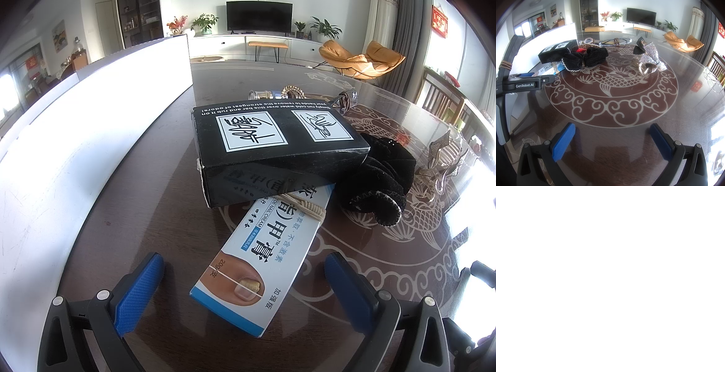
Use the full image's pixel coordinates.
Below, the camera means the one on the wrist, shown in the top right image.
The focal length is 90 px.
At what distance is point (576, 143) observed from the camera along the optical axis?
10.4 cm

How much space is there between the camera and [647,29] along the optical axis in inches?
67.06

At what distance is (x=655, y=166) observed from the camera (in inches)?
3.24

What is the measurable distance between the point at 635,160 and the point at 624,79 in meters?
0.14

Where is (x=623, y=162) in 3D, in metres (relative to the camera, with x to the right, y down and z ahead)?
(0.015, 0.080, 0.091)

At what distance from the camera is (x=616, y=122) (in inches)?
4.86

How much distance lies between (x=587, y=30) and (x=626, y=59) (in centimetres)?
291.1

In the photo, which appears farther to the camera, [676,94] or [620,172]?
[676,94]

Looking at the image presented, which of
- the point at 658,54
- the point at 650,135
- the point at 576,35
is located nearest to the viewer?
the point at 650,135

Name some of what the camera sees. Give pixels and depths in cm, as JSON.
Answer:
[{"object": "black box", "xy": [555, 52], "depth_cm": 16.9}, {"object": "rhinestone bow clip", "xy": [650, 57], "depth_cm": 14.5}, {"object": "black hair bow", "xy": [586, 58], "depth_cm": 17.4}]

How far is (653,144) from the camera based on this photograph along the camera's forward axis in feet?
0.34

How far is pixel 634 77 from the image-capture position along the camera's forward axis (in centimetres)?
17.9

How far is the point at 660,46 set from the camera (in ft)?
1.08

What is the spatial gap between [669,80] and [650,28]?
261.6 centimetres

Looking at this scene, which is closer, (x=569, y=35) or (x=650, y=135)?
(x=650, y=135)

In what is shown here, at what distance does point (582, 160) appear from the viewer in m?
0.09

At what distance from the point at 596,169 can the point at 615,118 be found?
7.9cm

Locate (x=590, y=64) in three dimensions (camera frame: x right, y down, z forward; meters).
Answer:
(-0.048, -0.077, 0.188)
